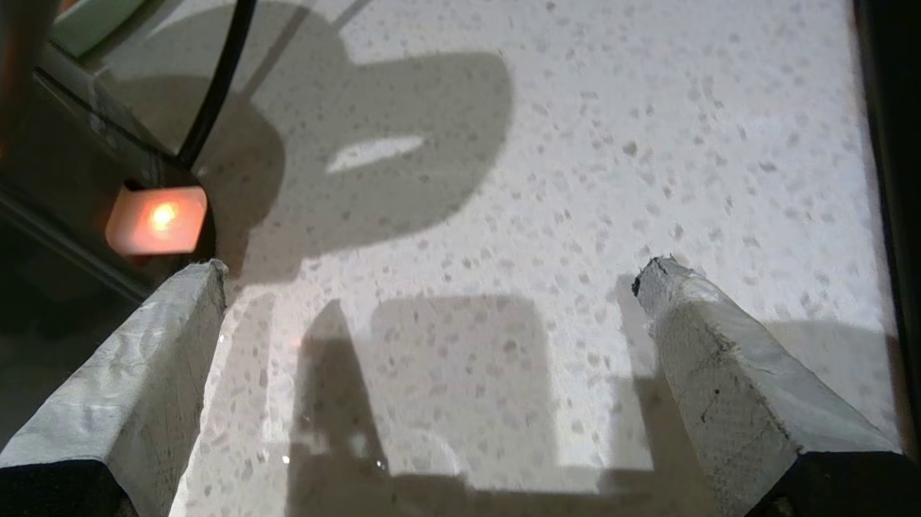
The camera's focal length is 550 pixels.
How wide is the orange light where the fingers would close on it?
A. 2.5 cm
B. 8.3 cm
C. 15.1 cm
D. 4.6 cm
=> A
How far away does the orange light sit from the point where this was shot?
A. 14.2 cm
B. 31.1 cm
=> A
